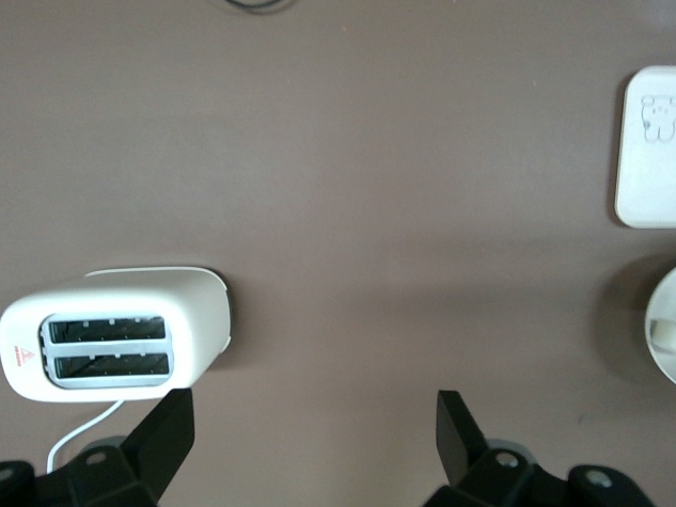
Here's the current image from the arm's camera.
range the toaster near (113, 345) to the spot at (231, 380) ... 199 millimetres
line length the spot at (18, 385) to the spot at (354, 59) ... 571 millimetres
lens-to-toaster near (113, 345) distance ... 472 millimetres
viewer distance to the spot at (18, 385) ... 450 millimetres
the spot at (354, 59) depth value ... 574 millimetres
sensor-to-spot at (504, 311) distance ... 614 millimetres
